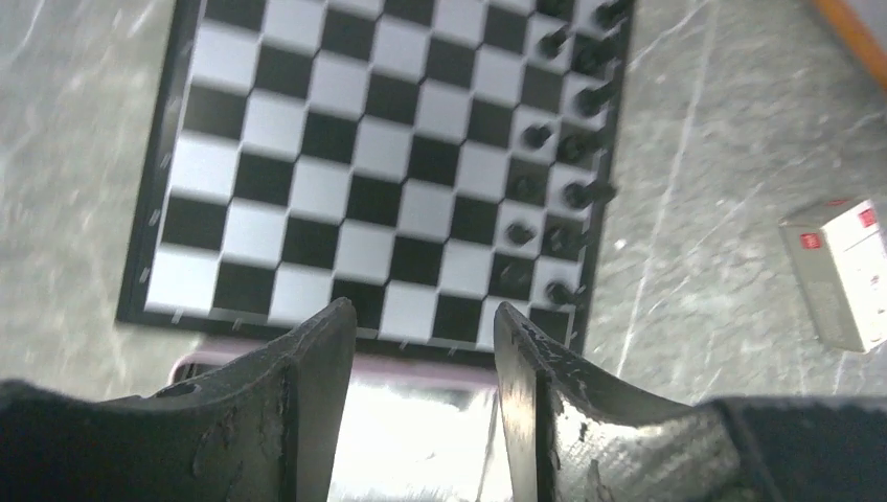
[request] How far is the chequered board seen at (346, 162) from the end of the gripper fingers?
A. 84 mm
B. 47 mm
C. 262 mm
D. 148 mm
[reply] D. 148 mm
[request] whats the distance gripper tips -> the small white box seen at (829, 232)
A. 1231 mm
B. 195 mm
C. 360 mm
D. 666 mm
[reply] C. 360 mm
